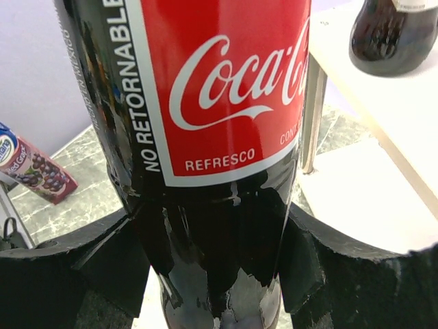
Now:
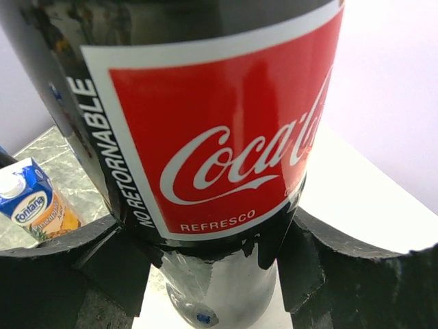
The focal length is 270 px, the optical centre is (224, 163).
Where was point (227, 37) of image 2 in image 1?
out of view
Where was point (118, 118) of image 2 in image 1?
moved
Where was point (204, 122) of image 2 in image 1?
moved
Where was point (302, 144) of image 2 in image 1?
moved
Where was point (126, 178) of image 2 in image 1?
moved
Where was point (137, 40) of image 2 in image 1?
out of view
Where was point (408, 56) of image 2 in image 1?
out of view
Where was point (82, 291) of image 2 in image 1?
on the gripper
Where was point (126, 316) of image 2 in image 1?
on the gripper
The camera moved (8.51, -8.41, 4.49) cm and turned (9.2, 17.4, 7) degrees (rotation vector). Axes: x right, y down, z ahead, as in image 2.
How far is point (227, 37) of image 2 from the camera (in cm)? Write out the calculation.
Match in image 1: out of view, so can't triangulate
Depth ≈ 5.0 cm
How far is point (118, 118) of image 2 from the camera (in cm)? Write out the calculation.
Match in image 1: it moved, so can't triangulate
Depth ≈ 5.7 cm
